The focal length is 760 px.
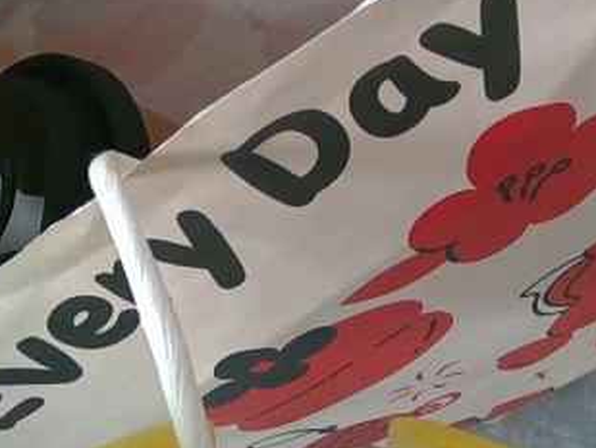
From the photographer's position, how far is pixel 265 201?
0.349ft

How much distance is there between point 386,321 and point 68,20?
0.14m

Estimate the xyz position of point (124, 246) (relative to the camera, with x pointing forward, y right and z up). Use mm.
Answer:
(85, -19, -2)

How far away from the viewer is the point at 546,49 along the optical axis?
95mm

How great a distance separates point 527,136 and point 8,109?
0.12 metres

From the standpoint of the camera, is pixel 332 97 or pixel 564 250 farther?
pixel 564 250

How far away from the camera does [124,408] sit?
14.4 cm

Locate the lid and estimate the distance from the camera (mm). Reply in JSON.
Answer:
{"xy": [0, 174], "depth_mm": 178}

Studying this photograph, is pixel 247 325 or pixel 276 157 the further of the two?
pixel 247 325

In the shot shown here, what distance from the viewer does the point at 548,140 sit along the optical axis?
11.4cm

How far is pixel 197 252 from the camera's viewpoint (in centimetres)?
11.1

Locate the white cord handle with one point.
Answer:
(159, 309)

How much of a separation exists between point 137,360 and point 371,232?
4.6cm

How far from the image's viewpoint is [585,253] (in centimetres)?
16.1

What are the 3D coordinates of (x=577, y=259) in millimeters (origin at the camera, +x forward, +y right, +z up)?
(163, 60, -8)

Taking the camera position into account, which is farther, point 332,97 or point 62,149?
point 62,149

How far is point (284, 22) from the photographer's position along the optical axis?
0.813 feet

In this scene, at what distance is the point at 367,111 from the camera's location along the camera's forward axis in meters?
0.10

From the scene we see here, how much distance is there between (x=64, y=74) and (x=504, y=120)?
0.12 metres
